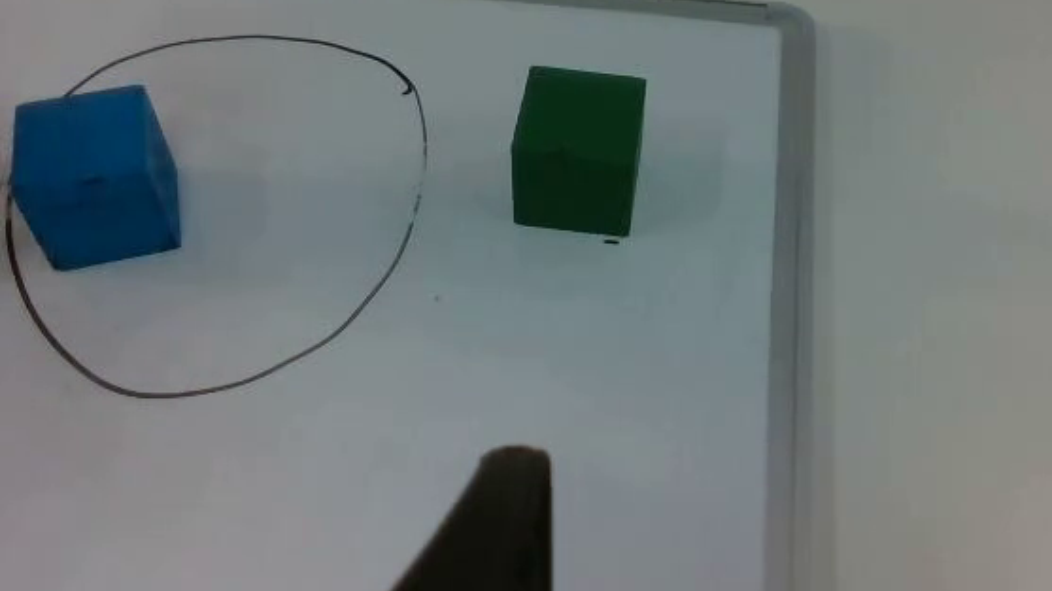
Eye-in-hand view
Check whether the width of the green cube near [580, 150] is under 30 mm. -> no
how far is it the green cube near [580, 150] to the blue cube near [95, 176]
Report lengths in millimeters. -> Roughly 181 mm in a straight line.
